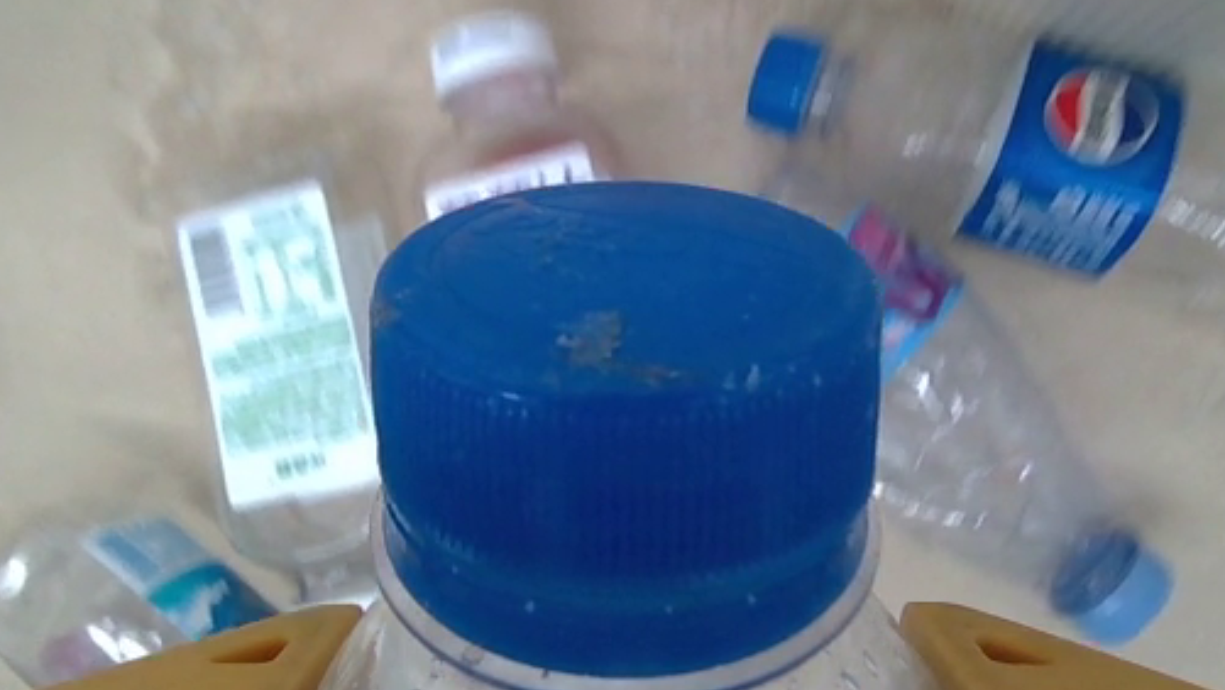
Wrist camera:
**Judging by the image, how wide do you think the blue cap located at (x=627, y=370) is?
Options: 2 centimeters | 4 centimeters | 1 centimeter**
4 centimeters

**The label located at (x=265, y=277) length?
Options: 5 centimeters | 9 centimeters**
9 centimeters

**Which one is deeper in the image, the blue cap located at (x=627, y=370) or the label located at (x=265, y=277)?
Options: the label | the blue cap**
the label

